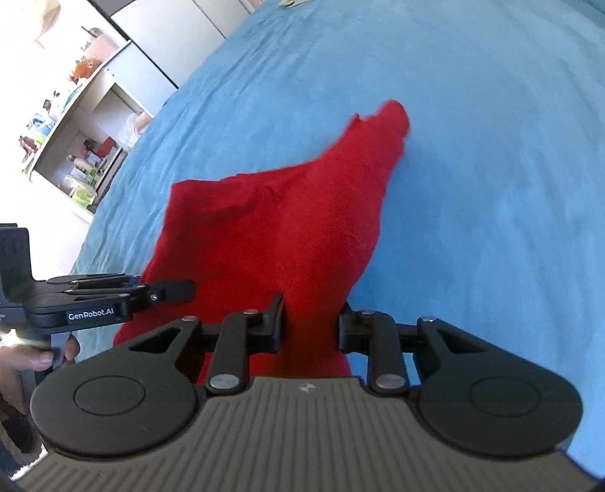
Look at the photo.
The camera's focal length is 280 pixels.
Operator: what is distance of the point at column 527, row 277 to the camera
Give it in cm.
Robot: 13.4 centimeters
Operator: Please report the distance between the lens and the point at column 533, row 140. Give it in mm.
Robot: 174 millimeters
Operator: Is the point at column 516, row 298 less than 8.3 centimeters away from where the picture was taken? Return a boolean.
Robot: False
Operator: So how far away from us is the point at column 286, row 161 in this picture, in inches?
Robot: 12.6 inches
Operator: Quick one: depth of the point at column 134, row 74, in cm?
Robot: 82.5 centimeters
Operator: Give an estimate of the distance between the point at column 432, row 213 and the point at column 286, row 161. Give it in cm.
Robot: 18.8 centimeters
